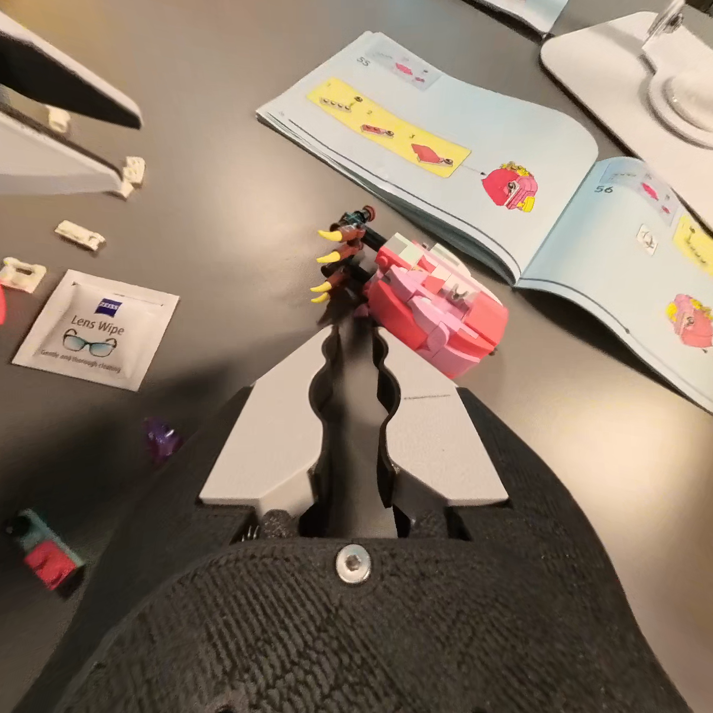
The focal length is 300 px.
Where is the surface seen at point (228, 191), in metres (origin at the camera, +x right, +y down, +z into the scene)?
(-0.075, -0.097, 0.175)

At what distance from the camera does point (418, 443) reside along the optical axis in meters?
0.076

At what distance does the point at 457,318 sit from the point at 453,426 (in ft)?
0.197

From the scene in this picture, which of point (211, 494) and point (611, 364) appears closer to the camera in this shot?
point (211, 494)

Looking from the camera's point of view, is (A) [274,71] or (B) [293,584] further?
(A) [274,71]

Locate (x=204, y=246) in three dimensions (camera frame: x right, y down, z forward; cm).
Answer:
(-8.3, -6.0, 16.3)

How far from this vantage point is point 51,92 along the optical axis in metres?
0.084

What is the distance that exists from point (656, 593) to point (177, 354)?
0.799 ft

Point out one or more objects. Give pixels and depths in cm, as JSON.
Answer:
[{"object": "red model", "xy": [436, 308], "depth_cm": 12.5}, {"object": "booklet", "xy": [424, 127], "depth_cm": 20.0}, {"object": "tabletop", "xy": [216, 58], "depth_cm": 20.7}]

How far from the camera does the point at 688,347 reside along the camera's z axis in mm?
171

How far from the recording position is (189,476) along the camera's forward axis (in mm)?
69

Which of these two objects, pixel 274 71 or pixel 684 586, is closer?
pixel 684 586

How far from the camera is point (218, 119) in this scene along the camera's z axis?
190mm

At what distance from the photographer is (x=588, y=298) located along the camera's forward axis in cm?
15.8

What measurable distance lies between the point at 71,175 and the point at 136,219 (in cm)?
10.1

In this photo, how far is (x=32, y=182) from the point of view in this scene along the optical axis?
0.250 ft

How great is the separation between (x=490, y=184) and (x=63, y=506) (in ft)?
0.867

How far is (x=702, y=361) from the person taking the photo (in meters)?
0.169
